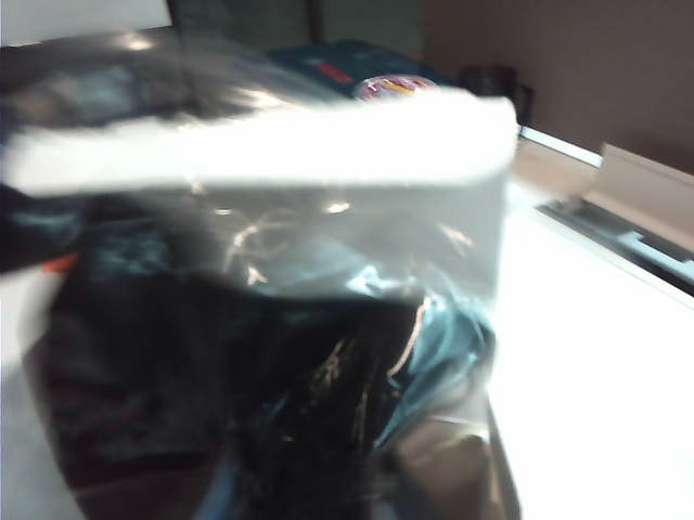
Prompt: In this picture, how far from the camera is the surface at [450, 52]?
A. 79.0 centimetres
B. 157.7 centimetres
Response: A

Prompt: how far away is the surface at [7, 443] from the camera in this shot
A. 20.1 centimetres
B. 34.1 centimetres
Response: B

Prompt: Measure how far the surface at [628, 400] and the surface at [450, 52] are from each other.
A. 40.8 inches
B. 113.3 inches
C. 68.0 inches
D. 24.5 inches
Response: D

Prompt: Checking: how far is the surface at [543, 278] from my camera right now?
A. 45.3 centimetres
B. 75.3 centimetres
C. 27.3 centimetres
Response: A

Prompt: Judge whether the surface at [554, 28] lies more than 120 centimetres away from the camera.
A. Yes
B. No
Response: B

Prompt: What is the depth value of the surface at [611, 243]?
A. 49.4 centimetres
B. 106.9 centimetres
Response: A

